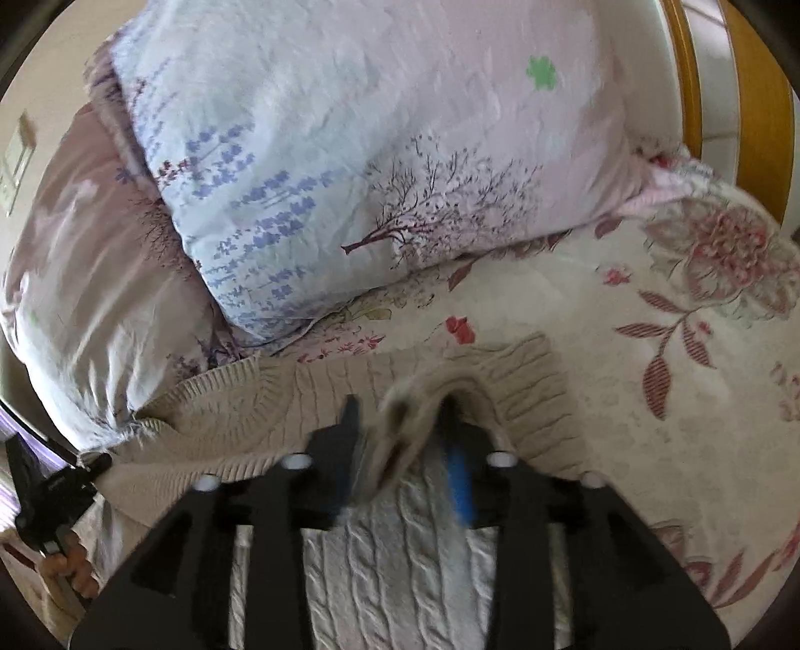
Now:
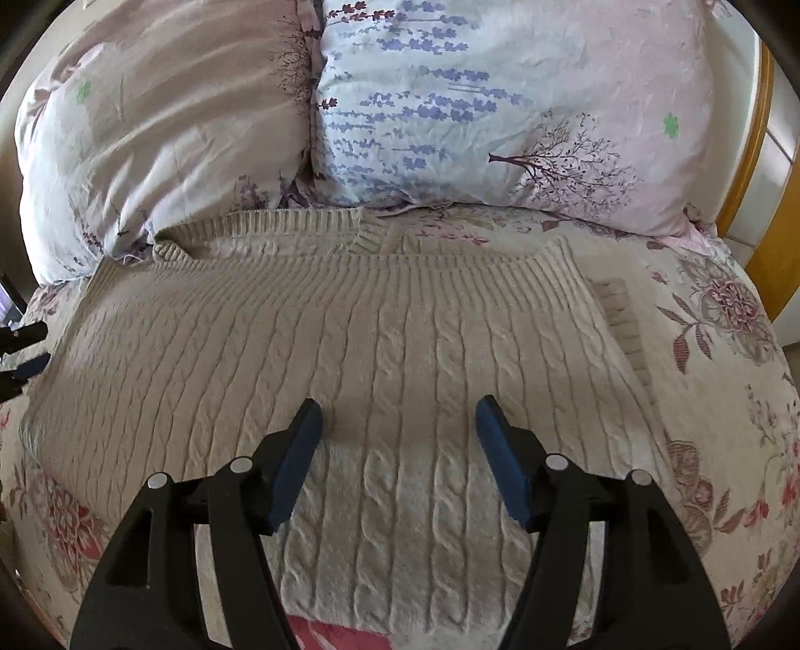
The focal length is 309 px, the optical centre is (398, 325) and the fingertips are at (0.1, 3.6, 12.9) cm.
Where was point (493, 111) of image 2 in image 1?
[313, 205]
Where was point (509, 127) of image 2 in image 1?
[340, 210]
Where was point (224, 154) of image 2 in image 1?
[146, 343]
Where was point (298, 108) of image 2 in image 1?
[183, 275]
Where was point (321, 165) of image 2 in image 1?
[225, 315]
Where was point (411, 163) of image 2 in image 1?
[279, 293]
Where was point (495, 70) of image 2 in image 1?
[289, 162]
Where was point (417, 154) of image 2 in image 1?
[280, 282]
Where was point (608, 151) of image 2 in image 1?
[473, 162]
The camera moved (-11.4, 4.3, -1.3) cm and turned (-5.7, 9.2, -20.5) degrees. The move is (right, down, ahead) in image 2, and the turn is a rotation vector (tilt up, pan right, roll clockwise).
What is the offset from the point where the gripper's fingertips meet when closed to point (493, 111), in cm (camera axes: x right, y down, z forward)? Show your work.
In image 1: (313, 205)
Lens distortion: too large to triangulate
Depth by eye ≈ 17.4 cm
Right of the camera ≈ 6.8 cm
Down from the camera ≈ -15.4 cm
Offset = (right, down, depth) - fingertips = (6.8, -15.4, 17.4) - (0.1, 3.6, 12.9) = (6.7, -19.0, 4.5) cm
Would closing now pinch that exact spot? no
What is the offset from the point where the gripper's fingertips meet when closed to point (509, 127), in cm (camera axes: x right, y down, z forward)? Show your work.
In image 1: (340, 210)
Lens distortion: too large to triangulate
Depth by eye ≈ 18.1 cm
Right of the camera ≈ 8.2 cm
Down from the camera ≈ -14.6 cm
Offset = (right, down, depth) - fingertips = (8.2, -14.6, 18.1) - (0.1, 3.6, 12.9) = (8.1, -18.2, 5.2) cm
Would closing now pinch that exact spot? no
